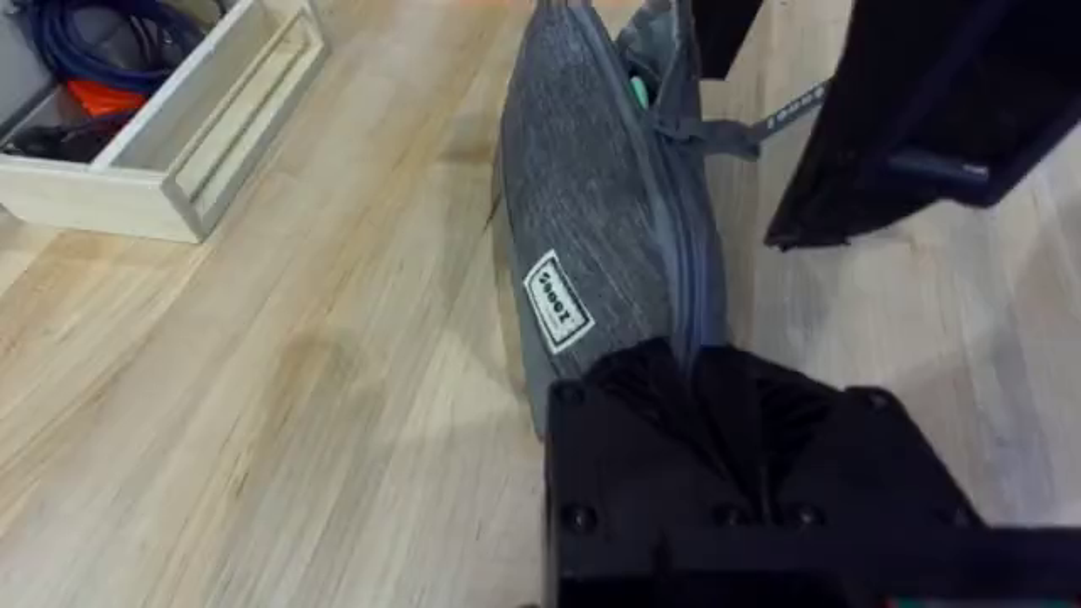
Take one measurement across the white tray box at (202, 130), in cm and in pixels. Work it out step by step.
True size ≈ 18.8 cm
Endpoints: (55, 226), (322, 54)
Size in pixels = sqrt((322 - 55)^2 + (226 - 54)^2) = 318 px
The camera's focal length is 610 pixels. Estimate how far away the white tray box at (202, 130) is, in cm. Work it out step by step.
Distance = focal length * true size / size in pixels = 610 * 18.8 / 318 = 36.1 cm
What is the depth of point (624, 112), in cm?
23.0
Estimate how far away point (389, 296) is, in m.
0.30
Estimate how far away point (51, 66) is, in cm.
33.1
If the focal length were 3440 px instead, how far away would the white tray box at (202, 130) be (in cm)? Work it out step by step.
Distance = focal length * true size / size in pixels = 3440 * 18.8 / 318 = 203.4 cm
